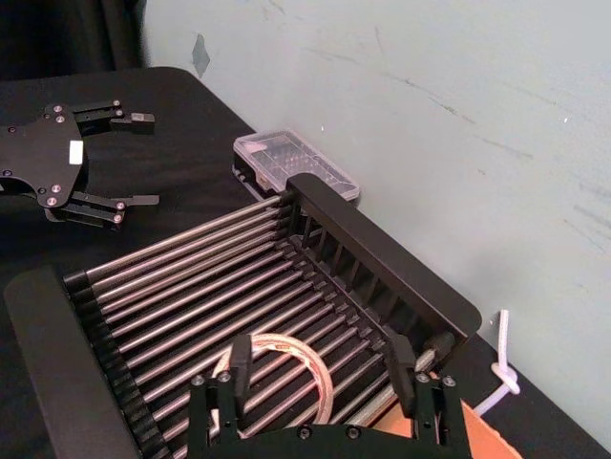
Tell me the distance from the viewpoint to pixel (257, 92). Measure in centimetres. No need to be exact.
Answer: 57 cm
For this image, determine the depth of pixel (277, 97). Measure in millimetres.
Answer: 535 mm
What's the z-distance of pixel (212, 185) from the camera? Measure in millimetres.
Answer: 492 mm
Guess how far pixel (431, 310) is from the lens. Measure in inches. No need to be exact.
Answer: 11 in
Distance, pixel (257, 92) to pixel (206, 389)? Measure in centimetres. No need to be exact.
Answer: 51 cm
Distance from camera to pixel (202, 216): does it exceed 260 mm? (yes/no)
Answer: yes
